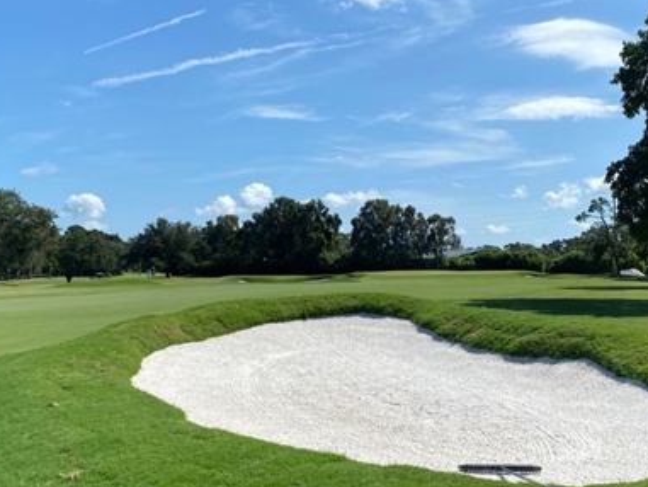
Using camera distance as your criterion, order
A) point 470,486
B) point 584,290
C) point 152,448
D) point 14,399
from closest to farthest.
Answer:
point 470,486, point 152,448, point 14,399, point 584,290

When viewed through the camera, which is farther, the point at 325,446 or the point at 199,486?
the point at 325,446

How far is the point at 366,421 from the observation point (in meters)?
10.6

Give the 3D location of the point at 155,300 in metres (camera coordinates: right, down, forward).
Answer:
(-9.67, 3.28, 39.98)

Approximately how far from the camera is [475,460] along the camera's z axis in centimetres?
806

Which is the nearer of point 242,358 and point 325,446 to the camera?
point 325,446

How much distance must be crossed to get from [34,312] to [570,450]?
3054 cm

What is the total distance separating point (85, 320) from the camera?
89.5 feet

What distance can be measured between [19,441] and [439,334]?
12.9 m

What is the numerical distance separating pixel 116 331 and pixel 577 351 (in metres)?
11.4

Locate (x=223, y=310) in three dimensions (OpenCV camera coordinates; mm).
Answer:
(-3289, 2216, 22772)

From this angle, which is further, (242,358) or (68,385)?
(242,358)

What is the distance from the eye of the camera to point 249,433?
32.4ft

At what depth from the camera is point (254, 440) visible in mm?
8156

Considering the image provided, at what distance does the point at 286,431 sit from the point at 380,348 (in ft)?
29.3

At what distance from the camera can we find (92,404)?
33.4ft

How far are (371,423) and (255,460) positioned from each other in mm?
3751

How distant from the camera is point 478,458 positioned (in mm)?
8161

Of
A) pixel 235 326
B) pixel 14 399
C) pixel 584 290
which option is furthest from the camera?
pixel 584 290

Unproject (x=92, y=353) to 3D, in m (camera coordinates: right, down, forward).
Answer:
(-4.84, 2.30, 14.64)

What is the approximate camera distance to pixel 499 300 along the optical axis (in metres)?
29.6

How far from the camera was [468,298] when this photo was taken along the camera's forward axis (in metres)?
31.2

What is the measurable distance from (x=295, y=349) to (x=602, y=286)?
34.7 meters
